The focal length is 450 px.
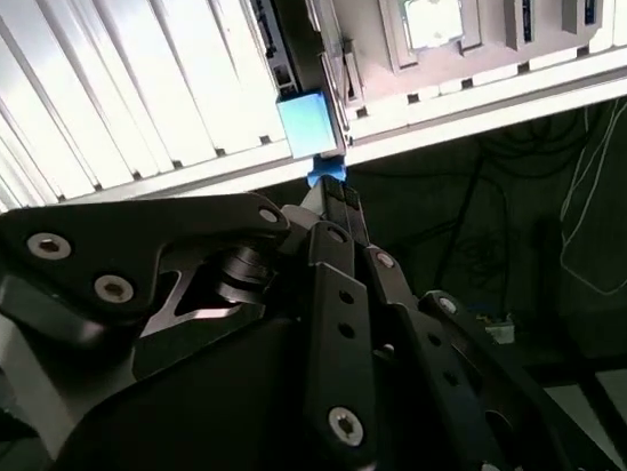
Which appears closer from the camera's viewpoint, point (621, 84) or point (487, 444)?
point (487, 444)

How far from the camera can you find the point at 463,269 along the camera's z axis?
4.691 feet

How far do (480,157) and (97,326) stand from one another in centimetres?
128.3

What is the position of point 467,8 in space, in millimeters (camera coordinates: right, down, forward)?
(100, -147, 294)

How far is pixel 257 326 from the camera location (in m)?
0.087

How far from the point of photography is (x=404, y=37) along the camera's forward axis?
305mm

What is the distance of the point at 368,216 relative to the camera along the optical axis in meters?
1.337

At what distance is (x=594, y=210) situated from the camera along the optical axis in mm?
1319

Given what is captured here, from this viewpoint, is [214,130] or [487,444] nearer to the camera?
[487,444]

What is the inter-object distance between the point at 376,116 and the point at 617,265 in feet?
4.611

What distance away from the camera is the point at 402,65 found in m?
0.315

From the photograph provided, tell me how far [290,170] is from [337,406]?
32.4 cm

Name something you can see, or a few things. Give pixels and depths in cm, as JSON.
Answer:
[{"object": "desk", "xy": [110, 92], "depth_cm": 34.9}, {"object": "disk", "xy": [306, 125], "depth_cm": 19.5}, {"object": "chip", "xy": [433, 14], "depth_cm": 29.5}, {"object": "grey tray", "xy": [474, 62], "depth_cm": 31.9}]

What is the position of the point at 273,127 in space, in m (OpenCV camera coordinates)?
(-0.032, -0.086, 0.360)

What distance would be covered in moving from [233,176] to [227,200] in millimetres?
282

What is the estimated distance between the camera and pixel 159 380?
0.067 meters

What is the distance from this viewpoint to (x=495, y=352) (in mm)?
110

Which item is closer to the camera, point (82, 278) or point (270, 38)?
point (82, 278)
